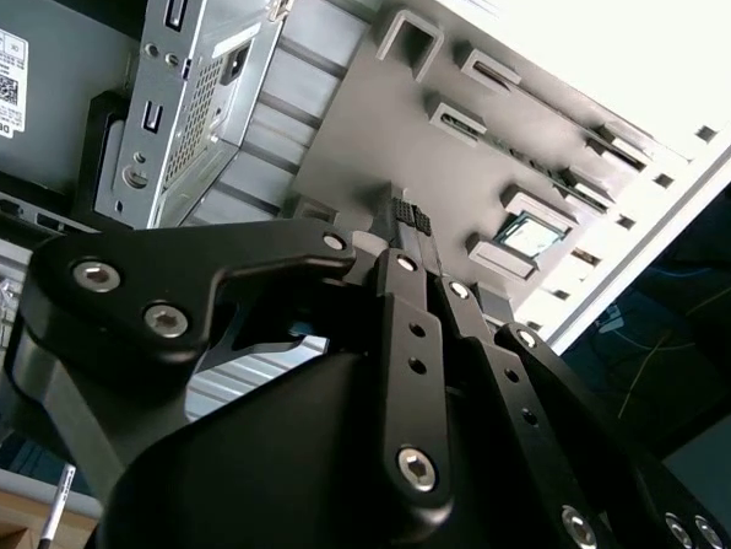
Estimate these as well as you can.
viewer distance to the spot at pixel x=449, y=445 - 7 cm.
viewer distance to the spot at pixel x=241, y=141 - 35 cm.
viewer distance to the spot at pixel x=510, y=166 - 35 cm.
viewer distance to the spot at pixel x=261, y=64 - 32 cm.
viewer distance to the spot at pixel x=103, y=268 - 8 cm.
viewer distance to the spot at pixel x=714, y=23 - 30 cm.
